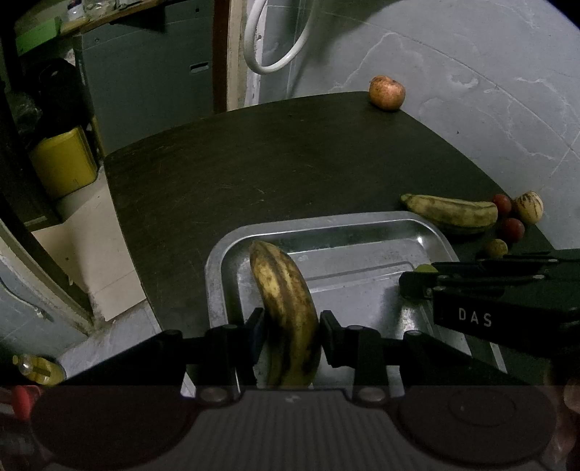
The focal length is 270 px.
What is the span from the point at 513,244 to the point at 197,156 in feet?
1.316

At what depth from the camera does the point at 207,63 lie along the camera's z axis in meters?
0.784

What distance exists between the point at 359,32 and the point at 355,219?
452 mm

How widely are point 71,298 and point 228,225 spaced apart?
886 millimetres

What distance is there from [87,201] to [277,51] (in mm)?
1259

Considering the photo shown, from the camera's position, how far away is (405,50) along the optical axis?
0.348 metres

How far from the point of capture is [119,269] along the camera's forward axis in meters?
0.964

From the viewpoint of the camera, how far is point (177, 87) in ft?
2.570

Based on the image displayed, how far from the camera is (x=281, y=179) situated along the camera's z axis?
0.839 ft

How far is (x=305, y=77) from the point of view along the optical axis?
0.571 m

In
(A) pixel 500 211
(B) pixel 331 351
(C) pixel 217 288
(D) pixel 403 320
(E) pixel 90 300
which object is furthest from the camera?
(E) pixel 90 300

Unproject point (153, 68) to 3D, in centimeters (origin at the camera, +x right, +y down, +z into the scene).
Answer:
(-47.5, -62.0, 66.0)

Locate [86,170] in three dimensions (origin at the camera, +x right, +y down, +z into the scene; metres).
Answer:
(-1.151, -0.450, 1.108)

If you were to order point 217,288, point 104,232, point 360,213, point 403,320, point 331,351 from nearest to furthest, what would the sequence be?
point 331,351, point 217,288, point 403,320, point 360,213, point 104,232

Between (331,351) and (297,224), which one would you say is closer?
(331,351)

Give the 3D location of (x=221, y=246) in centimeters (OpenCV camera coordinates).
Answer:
(-5.1, -0.4, 18.7)

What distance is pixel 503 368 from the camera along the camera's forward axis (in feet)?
0.506

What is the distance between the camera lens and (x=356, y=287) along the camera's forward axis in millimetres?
200

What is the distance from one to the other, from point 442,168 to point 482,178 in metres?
0.092

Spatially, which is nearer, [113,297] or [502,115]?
[502,115]

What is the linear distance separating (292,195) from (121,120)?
0.883m

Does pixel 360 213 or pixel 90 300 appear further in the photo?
pixel 90 300

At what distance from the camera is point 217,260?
0.591 ft
